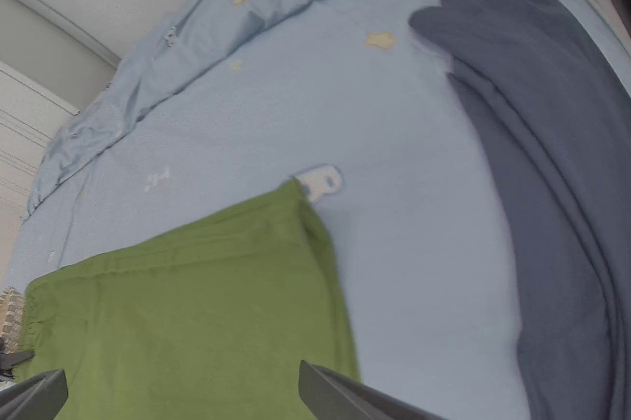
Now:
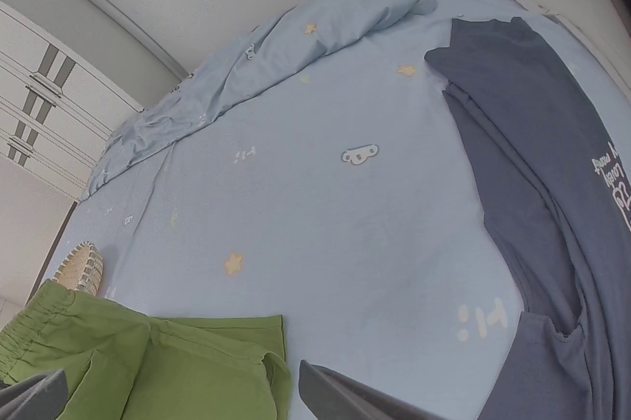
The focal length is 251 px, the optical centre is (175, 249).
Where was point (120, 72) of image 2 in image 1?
[49, 74]
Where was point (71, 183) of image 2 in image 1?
[19, 194]
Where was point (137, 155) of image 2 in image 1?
[64, 171]
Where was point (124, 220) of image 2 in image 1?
[48, 256]
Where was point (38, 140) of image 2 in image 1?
out of view
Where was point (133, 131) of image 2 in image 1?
[61, 142]
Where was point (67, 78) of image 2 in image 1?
out of view
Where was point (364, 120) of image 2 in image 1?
[316, 124]
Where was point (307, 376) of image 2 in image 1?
on the gripper
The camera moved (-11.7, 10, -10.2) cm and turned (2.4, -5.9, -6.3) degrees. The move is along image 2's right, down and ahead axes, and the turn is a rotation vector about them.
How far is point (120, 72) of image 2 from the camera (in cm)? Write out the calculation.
Match in image 1: (49, 74)
Lens distortion: too large to triangulate
Depth ≈ 124.1 cm
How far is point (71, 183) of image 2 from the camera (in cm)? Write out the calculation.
Match in image 1: (19, 194)
Lens distortion: too large to triangulate
Depth ≈ 231.7 cm
